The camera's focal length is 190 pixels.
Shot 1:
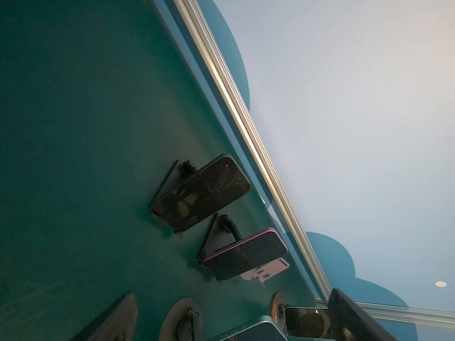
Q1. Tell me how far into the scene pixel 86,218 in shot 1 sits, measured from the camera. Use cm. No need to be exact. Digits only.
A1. 24

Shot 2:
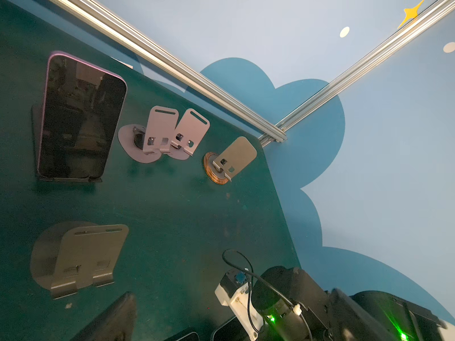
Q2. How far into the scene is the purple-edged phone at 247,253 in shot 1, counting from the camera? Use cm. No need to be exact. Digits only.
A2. 32

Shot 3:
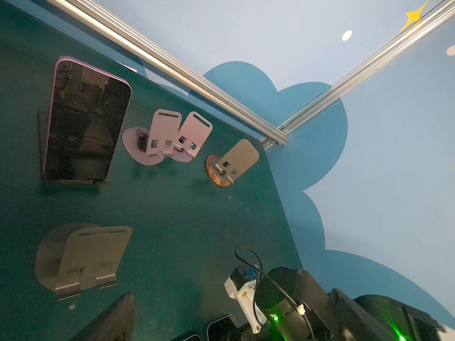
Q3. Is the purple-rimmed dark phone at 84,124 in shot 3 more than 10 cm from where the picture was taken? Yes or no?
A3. yes

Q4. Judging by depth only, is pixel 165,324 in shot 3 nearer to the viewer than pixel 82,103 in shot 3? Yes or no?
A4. no

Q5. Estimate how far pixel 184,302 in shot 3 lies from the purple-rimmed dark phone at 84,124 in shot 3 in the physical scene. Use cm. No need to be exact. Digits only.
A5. 29

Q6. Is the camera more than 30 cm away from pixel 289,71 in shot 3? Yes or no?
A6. yes

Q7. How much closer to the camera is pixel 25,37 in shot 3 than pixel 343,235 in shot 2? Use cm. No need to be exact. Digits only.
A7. 25

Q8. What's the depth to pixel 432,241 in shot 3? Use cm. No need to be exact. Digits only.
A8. 46

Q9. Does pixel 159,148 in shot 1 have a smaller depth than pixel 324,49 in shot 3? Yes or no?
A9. yes

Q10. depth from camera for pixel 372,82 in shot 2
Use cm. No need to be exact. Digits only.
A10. 62

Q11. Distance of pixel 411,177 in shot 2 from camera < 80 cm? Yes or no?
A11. yes

